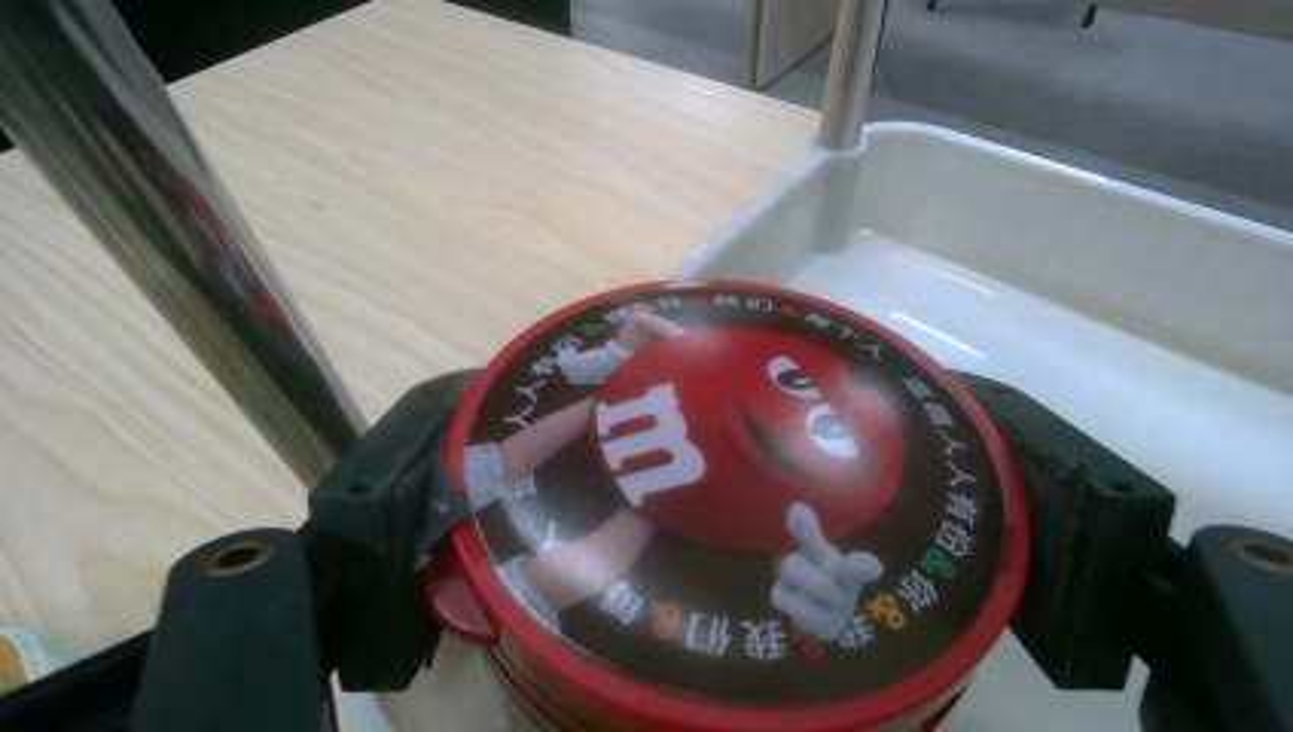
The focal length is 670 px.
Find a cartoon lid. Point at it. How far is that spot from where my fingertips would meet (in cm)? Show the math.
Where the fingertips would meet: at (697, 404), depth ≈ 11.2 cm
Cartoon lid: at (733, 480), depth ≈ 7.4 cm
Ahead = object depth - fingertip depth = 7.4 - 11.2 = -3.8 cm
Right of the fingertips ≈ 0.1 cm
Down from the fingertips ≈ 0.6 cm
Total distance = sqrt(ahead^2 + right^2 + down^2) = sqrt((-3.8)^2 + 0.1^2 + 0.6^2) = 3.8 cm
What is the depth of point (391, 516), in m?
0.067
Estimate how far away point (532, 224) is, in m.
0.297
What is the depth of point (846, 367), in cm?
8.8
